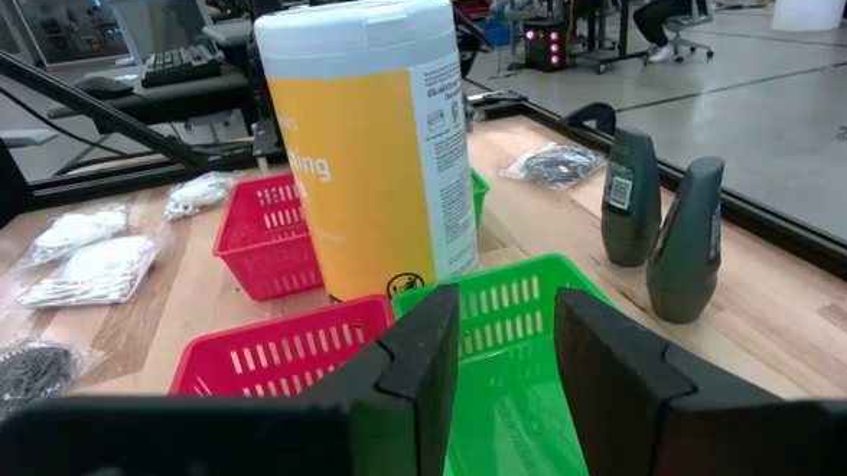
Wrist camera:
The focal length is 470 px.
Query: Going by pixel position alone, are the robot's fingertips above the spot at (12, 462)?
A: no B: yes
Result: B
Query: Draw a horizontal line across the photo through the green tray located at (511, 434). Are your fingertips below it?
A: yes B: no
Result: B
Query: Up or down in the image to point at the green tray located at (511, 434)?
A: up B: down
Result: B
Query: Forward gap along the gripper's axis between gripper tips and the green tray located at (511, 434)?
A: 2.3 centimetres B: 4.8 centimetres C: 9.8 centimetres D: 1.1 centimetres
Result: C
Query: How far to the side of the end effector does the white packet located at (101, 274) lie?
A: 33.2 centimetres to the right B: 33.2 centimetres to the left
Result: B
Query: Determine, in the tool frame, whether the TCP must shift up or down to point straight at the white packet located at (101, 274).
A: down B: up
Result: A
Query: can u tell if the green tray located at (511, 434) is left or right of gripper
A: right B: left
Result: A
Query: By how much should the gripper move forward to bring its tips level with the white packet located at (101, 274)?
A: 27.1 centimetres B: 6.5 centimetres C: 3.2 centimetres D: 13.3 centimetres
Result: A
